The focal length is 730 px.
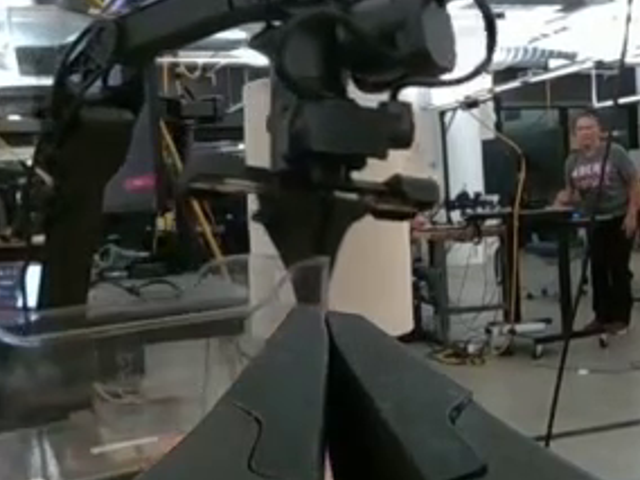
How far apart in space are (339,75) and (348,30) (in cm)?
3.3

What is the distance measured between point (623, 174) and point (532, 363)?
3.808ft

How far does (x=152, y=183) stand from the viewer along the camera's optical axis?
3.837 ft

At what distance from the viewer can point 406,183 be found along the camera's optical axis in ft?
1.72

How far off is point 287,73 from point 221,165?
96mm

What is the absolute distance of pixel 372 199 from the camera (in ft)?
1.72

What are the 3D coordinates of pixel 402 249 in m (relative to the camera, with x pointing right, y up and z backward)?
(0.073, -0.007, -0.678)

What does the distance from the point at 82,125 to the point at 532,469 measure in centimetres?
64.1

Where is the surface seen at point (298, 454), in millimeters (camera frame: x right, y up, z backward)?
(-2, -18, -64)

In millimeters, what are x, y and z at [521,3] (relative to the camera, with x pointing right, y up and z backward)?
(1266, 1501, -4663)

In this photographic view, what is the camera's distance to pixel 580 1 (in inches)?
186.77

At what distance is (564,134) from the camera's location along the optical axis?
4.31 m

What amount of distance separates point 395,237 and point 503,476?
2.019 feet

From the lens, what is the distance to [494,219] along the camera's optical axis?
13.285 ft

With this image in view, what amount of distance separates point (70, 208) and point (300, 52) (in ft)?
0.94

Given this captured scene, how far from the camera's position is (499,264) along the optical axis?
13.433ft

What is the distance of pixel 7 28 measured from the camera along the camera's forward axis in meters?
4.26

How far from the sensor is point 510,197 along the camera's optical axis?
417.0 centimetres
